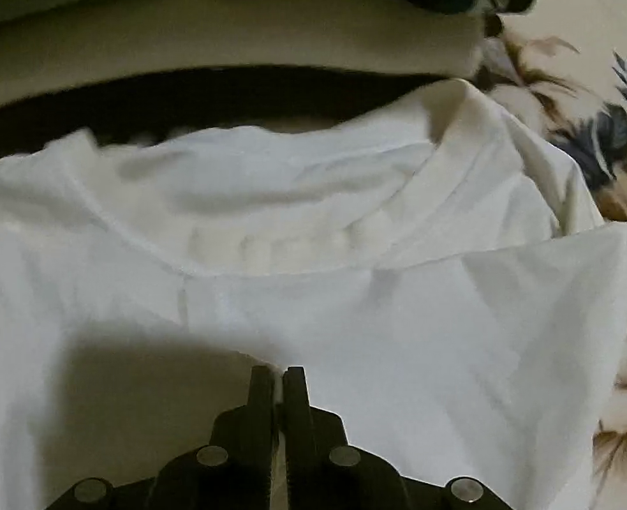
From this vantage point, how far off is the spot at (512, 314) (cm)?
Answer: 15.6 centimetres.
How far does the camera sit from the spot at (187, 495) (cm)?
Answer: 5.9 centimetres.
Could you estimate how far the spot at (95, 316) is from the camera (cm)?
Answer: 13.5 centimetres.
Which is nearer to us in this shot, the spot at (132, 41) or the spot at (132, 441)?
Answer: The spot at (132, 441).
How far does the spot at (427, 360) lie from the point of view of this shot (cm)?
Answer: 14.8 centimetres.
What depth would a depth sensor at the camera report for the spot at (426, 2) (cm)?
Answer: 13.8 centimetres.
